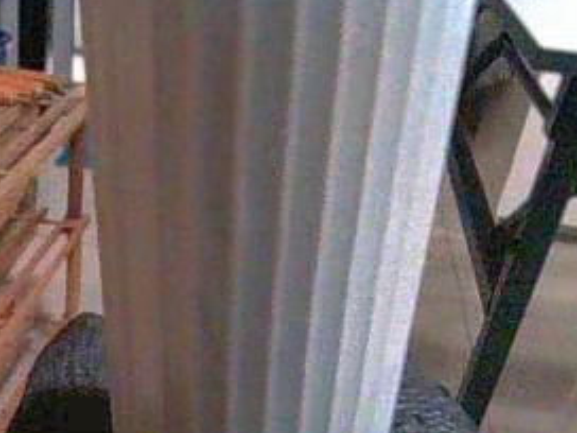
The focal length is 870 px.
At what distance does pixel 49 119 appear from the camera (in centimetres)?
104.2

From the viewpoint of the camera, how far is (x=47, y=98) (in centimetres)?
109.1

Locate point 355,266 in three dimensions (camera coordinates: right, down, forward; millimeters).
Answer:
(4, 3, 55)

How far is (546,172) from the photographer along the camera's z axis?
729 mm

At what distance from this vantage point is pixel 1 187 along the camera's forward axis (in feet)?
2.828

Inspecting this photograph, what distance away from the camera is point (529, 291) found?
0.776 metres

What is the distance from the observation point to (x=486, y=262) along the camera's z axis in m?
0.841

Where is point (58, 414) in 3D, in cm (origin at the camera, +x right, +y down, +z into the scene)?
(-1.9, 1.7, 6.9)

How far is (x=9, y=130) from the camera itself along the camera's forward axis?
101.9cm

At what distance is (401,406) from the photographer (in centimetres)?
7.5
